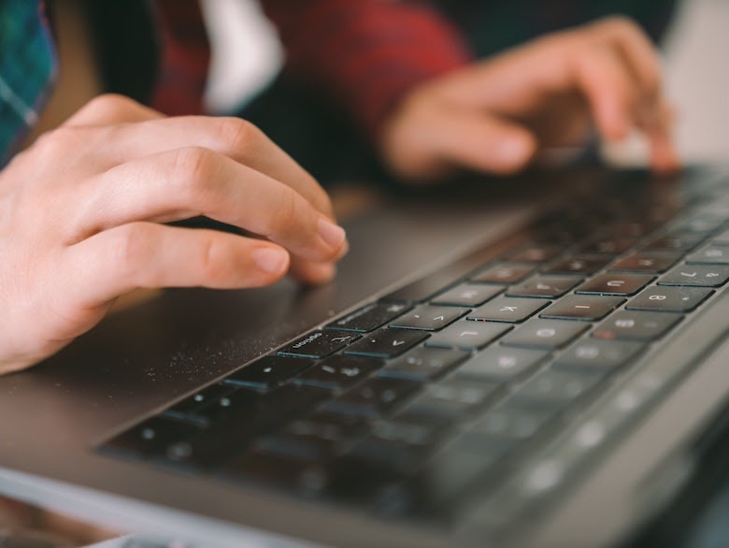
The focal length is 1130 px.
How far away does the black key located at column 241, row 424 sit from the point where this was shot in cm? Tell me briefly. The depth is 23.5 cm.
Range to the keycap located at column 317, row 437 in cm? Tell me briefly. I'd estimate 22.3 cm.
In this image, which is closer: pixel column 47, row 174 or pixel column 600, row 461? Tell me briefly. pixel column 600, row 461
